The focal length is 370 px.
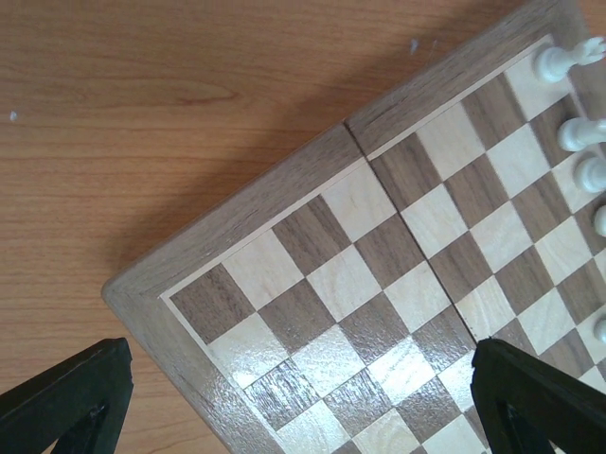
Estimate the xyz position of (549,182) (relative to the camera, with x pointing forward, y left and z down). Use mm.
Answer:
(205, -140, -26)

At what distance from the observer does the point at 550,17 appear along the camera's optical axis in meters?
0.193

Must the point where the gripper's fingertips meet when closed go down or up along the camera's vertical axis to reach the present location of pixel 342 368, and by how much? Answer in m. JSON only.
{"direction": "down", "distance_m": 0.040}

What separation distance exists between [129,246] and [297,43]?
0.459ft

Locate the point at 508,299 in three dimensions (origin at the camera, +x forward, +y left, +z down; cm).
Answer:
(20.9, -11.9, 4.0)

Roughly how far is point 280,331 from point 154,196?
0.315 ft

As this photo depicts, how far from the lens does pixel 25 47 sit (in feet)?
0.576

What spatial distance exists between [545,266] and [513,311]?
32mm

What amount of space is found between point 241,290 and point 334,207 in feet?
0.202

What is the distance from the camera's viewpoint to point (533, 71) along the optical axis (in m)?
0.195

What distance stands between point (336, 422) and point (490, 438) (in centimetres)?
12.9

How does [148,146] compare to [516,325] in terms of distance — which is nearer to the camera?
[148,146]

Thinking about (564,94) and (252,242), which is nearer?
(252,242)

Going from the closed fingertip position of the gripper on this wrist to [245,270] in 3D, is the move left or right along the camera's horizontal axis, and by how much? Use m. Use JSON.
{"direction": "left", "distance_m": 0.027}

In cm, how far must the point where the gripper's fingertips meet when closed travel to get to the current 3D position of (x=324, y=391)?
11.4

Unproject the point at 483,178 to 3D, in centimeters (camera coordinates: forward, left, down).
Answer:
(19.7, -9.9, -2.7)

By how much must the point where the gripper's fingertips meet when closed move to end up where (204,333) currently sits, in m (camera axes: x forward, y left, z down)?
(0.086, 0.047, 0.017)

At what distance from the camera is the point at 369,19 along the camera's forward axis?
20.2 centimetres

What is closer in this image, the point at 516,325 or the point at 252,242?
the point at 252,242

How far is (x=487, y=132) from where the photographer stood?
195 millimetres

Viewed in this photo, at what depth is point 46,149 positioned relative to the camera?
0.182m

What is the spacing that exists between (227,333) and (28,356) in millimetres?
107

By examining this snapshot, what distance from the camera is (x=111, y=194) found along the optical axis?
0.622 ft

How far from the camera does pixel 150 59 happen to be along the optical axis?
18.5cm

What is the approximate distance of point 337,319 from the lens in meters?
0.192
